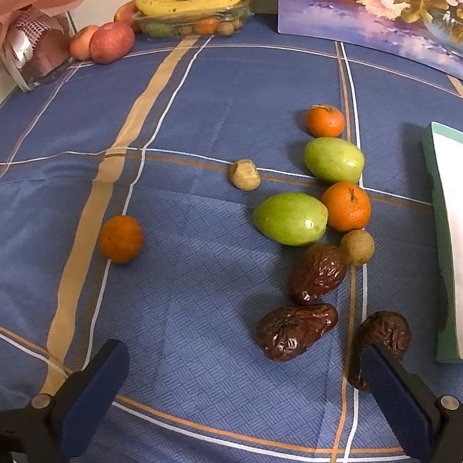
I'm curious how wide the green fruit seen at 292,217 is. 5.2 cm.
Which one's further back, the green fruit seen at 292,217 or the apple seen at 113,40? The apple.
